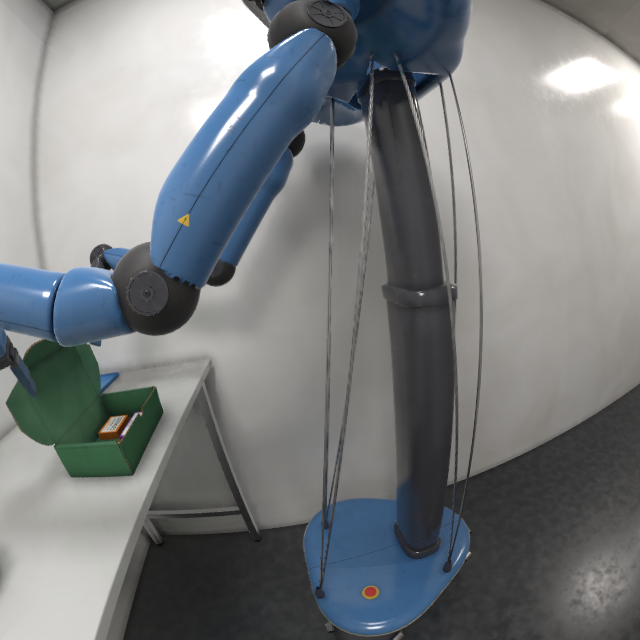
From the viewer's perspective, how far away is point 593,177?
106.2 cm

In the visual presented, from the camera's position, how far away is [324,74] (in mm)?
272

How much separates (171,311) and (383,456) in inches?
45.88

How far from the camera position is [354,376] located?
1.098m

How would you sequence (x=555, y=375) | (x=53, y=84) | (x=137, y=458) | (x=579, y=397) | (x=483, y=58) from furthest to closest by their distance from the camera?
1. (x=579, y=397)
2. (x=555, y=375)
3. (x=483, y=58)
4. (x=53, y=84)
5. (x=137, y=458)

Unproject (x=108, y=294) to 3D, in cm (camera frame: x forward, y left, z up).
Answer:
(24.6, 19.5, 2.4)

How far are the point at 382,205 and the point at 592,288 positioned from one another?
4.668ft

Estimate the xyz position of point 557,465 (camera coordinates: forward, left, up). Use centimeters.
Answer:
(119.4, -123.3, -75.5)

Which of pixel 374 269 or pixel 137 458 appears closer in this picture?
pixel 137 458

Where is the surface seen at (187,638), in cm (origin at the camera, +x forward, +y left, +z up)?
(64.9, 47.8, -115.0)

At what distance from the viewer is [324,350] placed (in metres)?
1.059

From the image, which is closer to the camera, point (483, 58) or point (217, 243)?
point (217, 243)

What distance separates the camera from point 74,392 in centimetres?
51.9

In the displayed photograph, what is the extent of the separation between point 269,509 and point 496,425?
3.621 feet

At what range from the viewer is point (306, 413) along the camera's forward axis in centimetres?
110.6

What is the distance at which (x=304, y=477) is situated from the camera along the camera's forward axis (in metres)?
1.176

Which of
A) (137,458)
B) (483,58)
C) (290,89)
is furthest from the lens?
(483,58)

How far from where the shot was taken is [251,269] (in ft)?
3.160

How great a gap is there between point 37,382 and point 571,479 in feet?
6.554

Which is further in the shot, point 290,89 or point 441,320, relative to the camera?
point 441,320

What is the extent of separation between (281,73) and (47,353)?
623 millimetres

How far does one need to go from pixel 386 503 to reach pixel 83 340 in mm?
1099

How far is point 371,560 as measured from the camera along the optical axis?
771 millimetres
